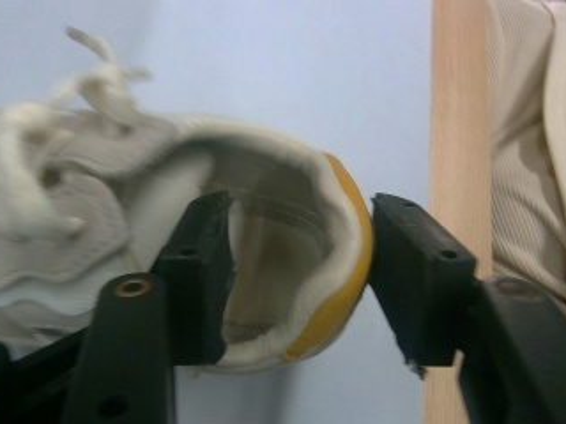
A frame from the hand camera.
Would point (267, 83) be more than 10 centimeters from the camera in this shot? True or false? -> True.
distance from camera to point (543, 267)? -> 21.9 centimeters.
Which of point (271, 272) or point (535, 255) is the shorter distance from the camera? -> Point (271, 272).
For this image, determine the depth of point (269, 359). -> 8.4 centimeters.
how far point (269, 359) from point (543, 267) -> 20.0 centimeters.
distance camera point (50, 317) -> 8.8 centimeters.
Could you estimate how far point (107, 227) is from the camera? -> 7.6 centimeters.
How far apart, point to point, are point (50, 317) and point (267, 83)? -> 12.5 centimeters.
